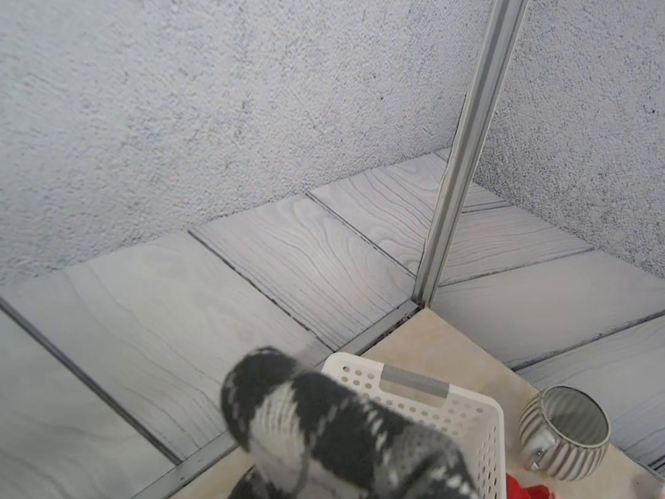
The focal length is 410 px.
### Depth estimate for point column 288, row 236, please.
The camera is 43.6 centimeters from point column 288, row 236.

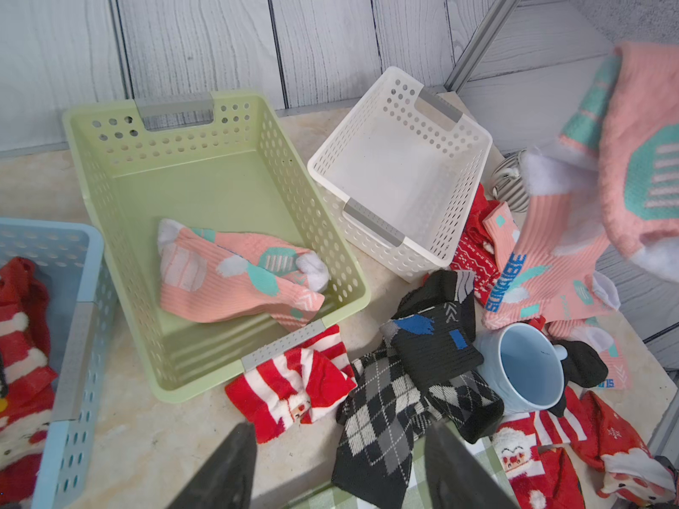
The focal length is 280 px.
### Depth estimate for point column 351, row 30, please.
The camera is 47.3 centimeters from point column 351, row 30.

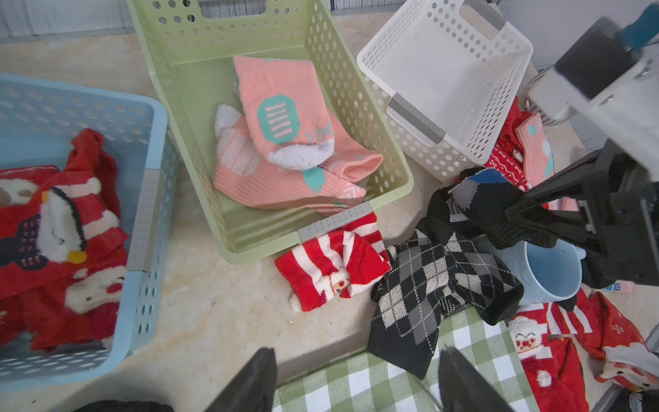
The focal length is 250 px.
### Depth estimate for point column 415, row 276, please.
The camera is 29.1 centimeters from point column 415, row 276.

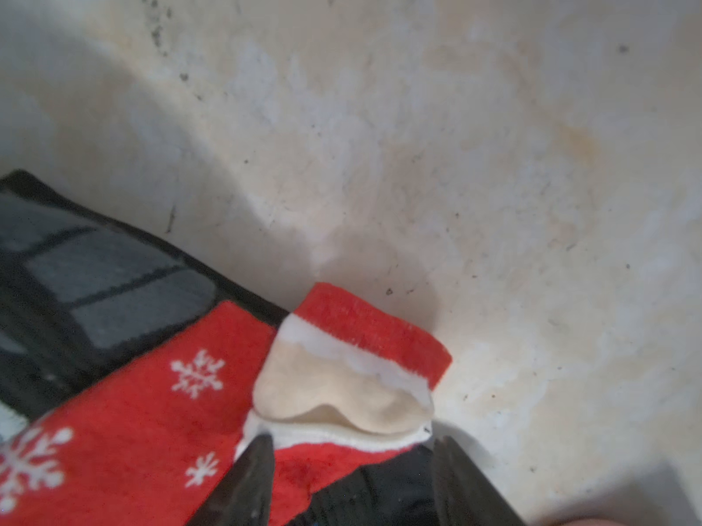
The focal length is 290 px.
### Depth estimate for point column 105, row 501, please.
The camera is 7.6 centimeters from point column 105, row 501.

